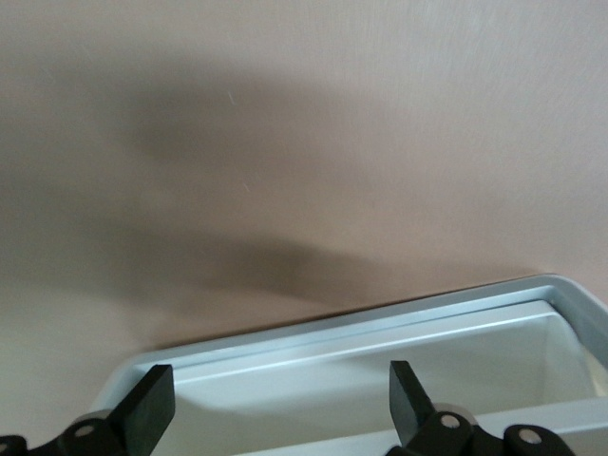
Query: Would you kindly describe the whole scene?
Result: A light grey-white plastic container with rounded corners sits at the bottom right of the view, partly cut off by the edge of the photo. Two black gripper fingers reach in from the bottom, and the rest of the view is a plain beige surface with soft, blurry shadows across it.
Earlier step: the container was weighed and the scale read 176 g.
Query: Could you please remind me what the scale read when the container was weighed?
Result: 176 g
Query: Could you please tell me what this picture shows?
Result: It shows a pale plastic container with a rounded rim on a plain beige surface, with two black gripper fingers at the bottom edge.
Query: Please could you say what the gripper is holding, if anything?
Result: The gripper doesn't appear to be holding anything.
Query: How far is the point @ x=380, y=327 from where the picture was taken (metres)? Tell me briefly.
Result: Approximately 0.212 metres.
